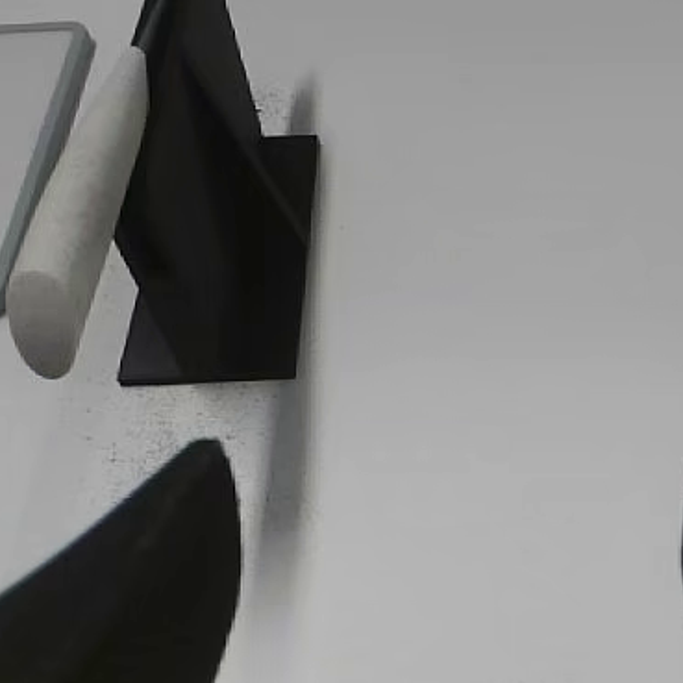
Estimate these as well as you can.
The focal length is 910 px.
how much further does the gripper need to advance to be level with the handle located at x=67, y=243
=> About 147 millimeters, forward only.
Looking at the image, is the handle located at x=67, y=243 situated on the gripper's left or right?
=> The handle located at x=67, y=243? left.
